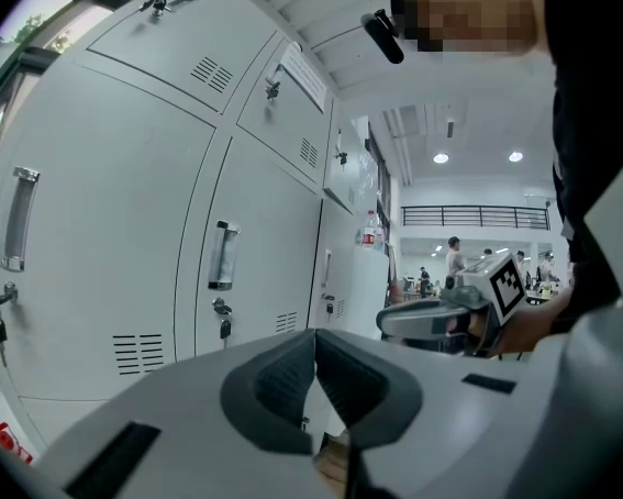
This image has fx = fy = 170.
Relative to the camera, the surface at x=353, y=390 sits at a depth of 6.4cm.
Relative to the camera, the red-capped bottle seen at x=373, y=229 sits at a depth of 87.3cm.
Relative to the camera, the surface at x=203, y=244 sits at a depth of 22.0cm.
